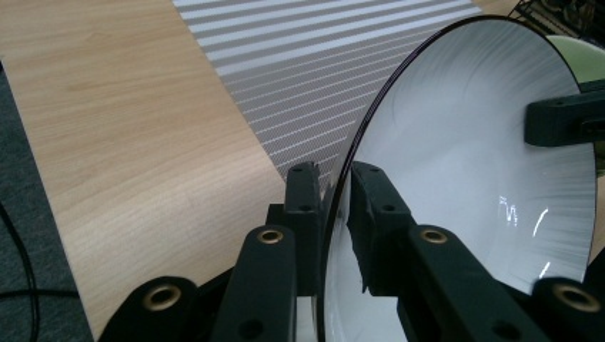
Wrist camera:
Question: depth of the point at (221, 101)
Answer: Approx. 28.8cm.

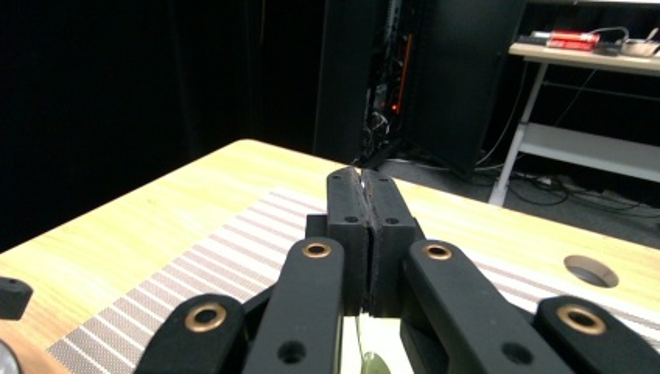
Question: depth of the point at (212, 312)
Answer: Approx. 5.8cm.

